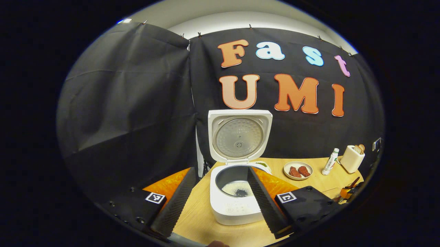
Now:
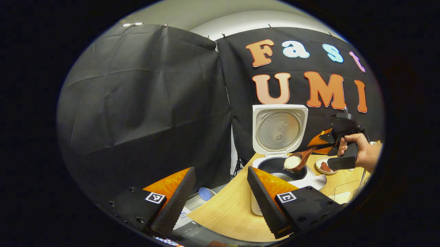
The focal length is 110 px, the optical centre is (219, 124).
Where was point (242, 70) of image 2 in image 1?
[210, 71]
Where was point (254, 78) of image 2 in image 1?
[221, 79]
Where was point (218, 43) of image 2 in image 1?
[192, 41]
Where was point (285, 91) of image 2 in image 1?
[252, 94]
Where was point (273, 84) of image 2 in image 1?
[240, 86]
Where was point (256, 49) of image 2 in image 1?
[228, 49]
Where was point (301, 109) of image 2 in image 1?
[265, 115]
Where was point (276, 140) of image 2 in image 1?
[236, 147]
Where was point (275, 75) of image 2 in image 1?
[243, 77]
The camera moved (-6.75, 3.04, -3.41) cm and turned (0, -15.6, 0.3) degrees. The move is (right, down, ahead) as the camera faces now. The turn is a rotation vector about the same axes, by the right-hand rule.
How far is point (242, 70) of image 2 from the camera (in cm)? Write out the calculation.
Same point in image 1: (210, 71)
Lens distortion: too large to triangulate
Depth ~ 93.1 cm
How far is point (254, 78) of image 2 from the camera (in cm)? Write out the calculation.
Same point in image 1: (221, 79)
Lens distortion: too large to triangulate
Depth ~ 86.7 cm
